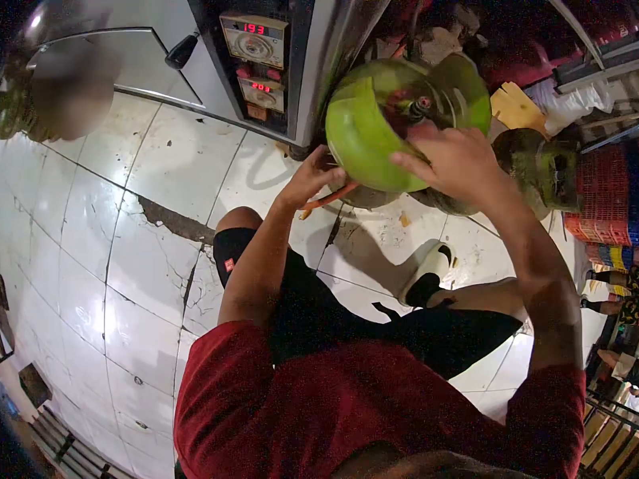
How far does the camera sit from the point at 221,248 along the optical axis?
51.2cm

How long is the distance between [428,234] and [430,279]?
173 mm

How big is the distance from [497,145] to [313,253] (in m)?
0.651

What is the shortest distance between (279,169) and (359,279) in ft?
1.524

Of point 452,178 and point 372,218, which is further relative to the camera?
point 372,218

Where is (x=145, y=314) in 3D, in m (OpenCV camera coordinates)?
(-0.700, 0.300, 0.767)

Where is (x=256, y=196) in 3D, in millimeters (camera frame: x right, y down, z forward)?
(-207, -139, 776)

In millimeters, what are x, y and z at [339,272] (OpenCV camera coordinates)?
(69, 112, 838)

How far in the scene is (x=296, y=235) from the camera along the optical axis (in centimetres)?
80.1

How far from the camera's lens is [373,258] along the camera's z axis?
2.780ft

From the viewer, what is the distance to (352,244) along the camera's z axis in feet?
2.755

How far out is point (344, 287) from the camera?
81.3cm

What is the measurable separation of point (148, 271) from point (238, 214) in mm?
542

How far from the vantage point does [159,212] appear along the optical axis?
0.738 meters

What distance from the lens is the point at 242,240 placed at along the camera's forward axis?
0.528m

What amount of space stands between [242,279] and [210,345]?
12.8 cm

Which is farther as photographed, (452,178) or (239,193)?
(239,193)

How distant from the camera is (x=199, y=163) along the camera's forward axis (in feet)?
2.442

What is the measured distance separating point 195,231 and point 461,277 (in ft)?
3.363

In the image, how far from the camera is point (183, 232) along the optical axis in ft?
2.497
